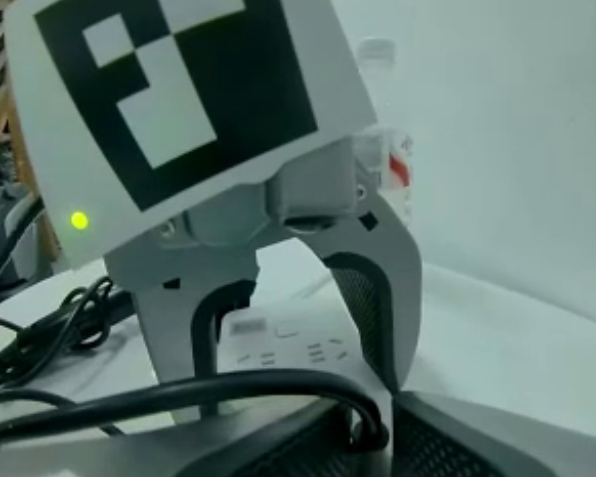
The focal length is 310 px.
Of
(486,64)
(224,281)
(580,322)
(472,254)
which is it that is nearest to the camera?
(224,281)

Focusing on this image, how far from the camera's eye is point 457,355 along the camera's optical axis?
0.19 metres

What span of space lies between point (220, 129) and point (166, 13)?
3.4 centimetres

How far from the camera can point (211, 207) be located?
0.374 feet

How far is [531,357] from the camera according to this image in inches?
6.85

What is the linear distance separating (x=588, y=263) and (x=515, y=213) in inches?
3.32

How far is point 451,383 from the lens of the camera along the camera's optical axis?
0.558 ft

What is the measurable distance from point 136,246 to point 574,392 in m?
0.26

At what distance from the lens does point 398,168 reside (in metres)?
0.23

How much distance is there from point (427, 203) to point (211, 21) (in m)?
0.34

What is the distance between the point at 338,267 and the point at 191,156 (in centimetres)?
7.9

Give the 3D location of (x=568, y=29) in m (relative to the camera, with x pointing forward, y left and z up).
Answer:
(0.161, -0.207, 0.177)

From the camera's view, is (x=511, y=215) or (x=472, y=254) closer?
(x=511, y=215)

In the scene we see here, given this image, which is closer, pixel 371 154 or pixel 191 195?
pixel 191 195

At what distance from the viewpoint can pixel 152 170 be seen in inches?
3.47

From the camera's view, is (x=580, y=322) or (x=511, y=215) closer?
(x=580, y=322)

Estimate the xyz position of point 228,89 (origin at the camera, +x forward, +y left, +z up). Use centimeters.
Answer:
(8.3, 2.0, 4.1)

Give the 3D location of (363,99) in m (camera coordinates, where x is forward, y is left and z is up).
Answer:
(0.093, -0.019, 0.045)

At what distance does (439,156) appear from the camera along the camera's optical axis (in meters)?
0.32

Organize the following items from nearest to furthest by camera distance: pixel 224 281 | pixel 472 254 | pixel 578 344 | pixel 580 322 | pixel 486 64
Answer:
pixel 224 281, pixel 578 344, pixel 580 322, pixel 486 64, pixel 472 254

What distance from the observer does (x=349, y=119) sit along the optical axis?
0.10 meters

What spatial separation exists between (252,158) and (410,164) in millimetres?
178

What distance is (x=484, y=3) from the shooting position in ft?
0.73
